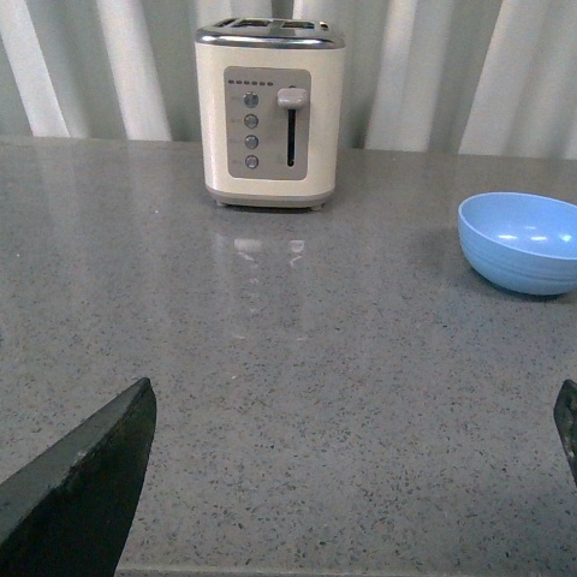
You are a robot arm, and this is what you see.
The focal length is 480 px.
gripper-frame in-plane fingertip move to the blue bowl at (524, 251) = Right 159 millimetres and down 85 millimetres.
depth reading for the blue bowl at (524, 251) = 367 millimetres.
